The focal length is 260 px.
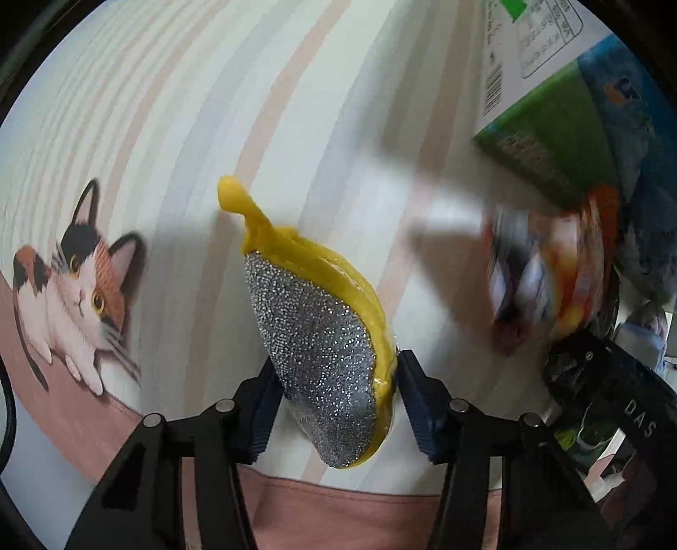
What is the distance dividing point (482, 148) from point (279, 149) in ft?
0.359

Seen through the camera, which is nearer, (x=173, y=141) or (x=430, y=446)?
(x=430, y=446)

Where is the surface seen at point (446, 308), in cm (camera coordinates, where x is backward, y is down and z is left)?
(-12.6, 1.1, -5.5)

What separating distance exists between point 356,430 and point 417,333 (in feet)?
0.189

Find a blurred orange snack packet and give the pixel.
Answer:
[549,276]

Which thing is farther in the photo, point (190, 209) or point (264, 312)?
point (190, 209)

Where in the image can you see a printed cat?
(77, 287)

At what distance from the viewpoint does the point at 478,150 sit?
0.381 feet

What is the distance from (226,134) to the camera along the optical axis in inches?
4.48

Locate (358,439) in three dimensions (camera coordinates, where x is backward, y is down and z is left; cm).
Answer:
(-9.5, 6.3, -0.7)

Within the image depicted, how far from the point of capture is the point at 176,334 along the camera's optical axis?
11.7 cm

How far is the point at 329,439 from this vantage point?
95 millimetres

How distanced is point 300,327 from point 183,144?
4.89 inches

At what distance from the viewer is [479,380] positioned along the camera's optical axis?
0.131 m

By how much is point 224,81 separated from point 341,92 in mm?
74

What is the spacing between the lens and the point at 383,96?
0.112m

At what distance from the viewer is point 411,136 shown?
0.116 m

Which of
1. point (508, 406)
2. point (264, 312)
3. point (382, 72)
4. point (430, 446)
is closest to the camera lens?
point (430, 446)

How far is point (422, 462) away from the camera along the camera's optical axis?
0.133 m
